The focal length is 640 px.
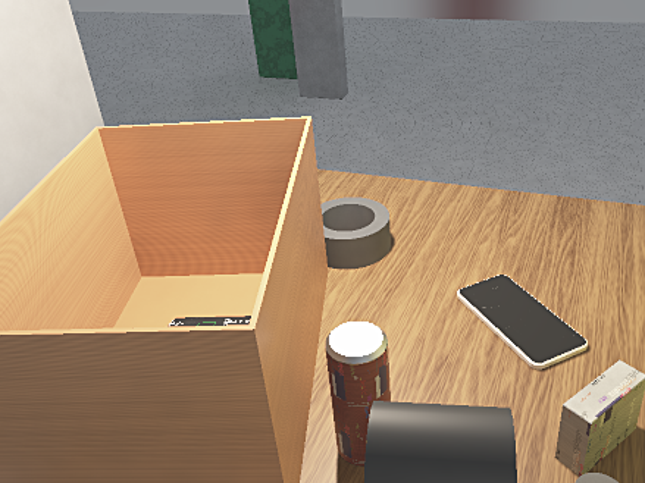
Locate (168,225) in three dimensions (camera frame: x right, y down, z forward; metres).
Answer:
(-0.199, -0.021, 0.837)

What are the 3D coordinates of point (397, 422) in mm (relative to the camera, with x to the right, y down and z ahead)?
(32, 77, 273)

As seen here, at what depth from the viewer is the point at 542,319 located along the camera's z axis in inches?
28.46

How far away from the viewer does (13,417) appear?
0.490 m

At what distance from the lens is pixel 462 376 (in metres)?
0.671

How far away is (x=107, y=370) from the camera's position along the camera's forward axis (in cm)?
45.6

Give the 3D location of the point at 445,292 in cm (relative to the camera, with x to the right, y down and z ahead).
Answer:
(15.5, 6.4, 79.5)

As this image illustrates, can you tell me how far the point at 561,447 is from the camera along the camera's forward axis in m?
0.559

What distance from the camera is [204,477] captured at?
0.511m

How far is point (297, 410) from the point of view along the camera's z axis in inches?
22.89

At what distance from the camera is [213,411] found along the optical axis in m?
0.470

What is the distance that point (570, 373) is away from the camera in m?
0.659

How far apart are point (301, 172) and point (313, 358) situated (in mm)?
202

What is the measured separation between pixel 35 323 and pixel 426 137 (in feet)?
8.064
